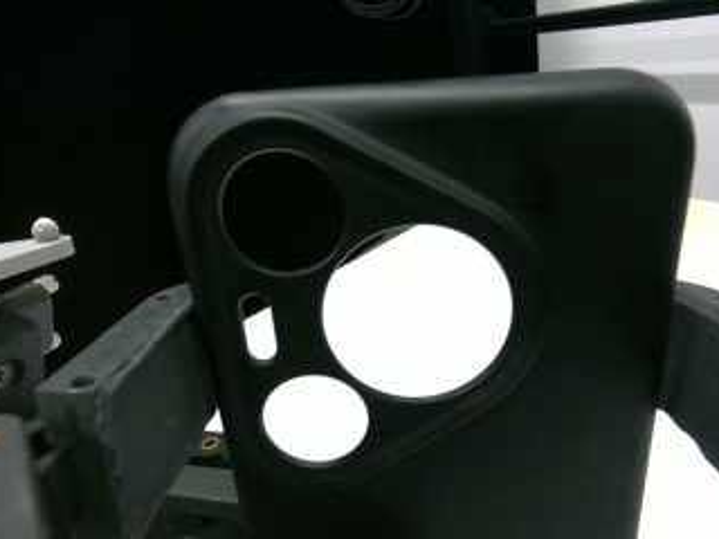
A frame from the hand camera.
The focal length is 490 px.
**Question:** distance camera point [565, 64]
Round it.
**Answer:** Around 1.5 metres

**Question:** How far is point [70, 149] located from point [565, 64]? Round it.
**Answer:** Around 1.4 metres

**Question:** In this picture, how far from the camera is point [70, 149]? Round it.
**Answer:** Around 1.0 metres

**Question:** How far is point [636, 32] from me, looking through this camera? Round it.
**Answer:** Around 1.3 metres

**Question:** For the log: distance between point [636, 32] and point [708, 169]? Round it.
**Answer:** Around 0.4 metres

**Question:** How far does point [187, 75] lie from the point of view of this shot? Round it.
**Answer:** Around 1.1 metres

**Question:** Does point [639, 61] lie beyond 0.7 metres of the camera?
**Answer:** Yes

